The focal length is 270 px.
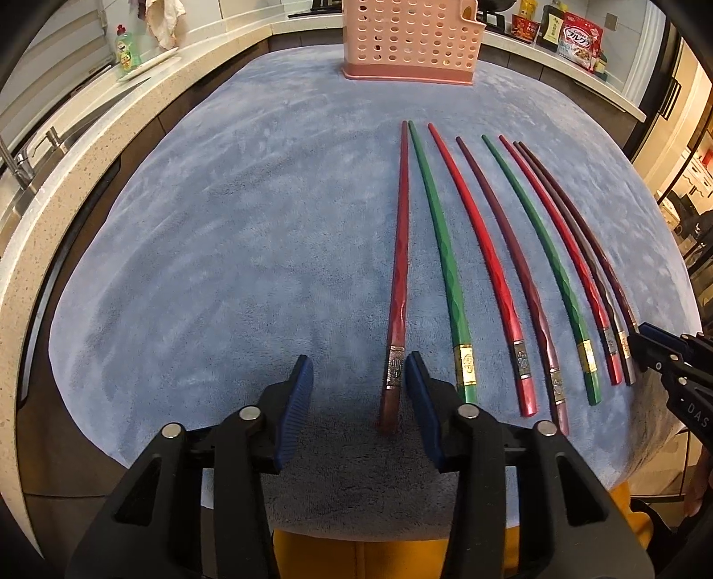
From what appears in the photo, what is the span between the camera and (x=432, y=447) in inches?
2.77

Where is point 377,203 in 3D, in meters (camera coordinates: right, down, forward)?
(0.012, -0.054, 0.167)

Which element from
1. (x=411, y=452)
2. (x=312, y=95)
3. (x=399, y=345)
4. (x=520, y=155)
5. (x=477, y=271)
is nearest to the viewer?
(x=411, y=452)

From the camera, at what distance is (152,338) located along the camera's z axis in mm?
126

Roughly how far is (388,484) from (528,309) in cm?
11.9

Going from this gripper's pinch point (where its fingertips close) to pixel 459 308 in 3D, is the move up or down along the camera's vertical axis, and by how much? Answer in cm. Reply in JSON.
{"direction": "up", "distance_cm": 2.5}

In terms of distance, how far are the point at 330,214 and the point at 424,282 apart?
7.0 centimetres

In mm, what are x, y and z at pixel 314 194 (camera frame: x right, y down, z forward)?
(-28, -62, 171)

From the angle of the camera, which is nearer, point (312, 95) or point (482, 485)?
point (482, 485)

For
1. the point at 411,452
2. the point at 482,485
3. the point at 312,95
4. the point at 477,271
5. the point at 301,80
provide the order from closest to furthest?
1. the point at 482,485
2. the point at 411,452
3. the point at 477,271
4. the point at 312,95
5. the point at 301,80

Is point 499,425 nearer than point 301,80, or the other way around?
point 499,425

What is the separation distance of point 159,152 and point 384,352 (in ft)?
0.999

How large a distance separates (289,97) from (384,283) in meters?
0.258

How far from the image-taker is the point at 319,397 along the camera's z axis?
116 mm

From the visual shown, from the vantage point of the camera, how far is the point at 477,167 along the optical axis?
0.607 ft

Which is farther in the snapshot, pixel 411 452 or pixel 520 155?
pixel 520 155

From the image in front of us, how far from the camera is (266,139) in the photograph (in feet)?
0.671

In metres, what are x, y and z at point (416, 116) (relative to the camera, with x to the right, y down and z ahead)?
(0.058, -0.168, 0.226)

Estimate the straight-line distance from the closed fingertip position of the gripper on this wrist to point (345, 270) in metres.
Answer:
0.047

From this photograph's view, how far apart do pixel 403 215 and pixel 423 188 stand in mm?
33

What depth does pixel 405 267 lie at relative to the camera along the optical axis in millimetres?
145

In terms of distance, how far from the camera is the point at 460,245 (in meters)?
0.154

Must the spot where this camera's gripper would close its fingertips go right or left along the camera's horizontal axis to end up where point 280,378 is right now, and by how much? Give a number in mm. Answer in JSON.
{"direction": "left", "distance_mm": 35}

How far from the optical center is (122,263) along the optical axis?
14.6 centimetres

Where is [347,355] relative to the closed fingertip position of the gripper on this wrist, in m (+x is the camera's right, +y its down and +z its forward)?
(-0.004, -0.004, -0.005)

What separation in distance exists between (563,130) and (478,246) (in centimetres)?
31.1

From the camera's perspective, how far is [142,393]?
0.364 ft
